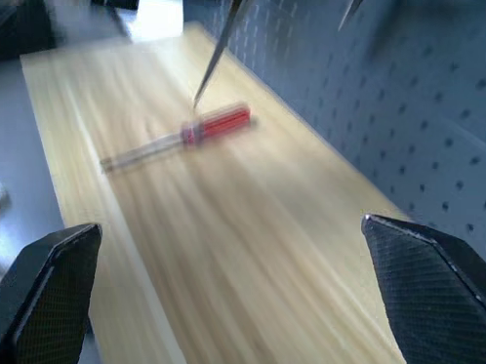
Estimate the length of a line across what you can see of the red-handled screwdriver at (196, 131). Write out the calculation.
True span ~ 18.3 cm
Edge pixels: (102, 167), (249, 112)
Apparent span = sqrt((249 - 102)**2 + (167 - 112)**2) = 157 px
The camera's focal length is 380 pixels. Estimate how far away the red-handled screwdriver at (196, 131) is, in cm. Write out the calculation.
Depth = focal length * true span / apparent span = 380 * 18.3 / 157 = 44.3 cm
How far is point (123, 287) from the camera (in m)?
0.307
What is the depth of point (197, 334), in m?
0.278
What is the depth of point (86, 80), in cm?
54.6
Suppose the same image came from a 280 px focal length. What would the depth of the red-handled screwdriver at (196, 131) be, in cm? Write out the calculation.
Depth = focal length * true span / apparent span = 280 * 18.3 / 157 = 32.6 cm
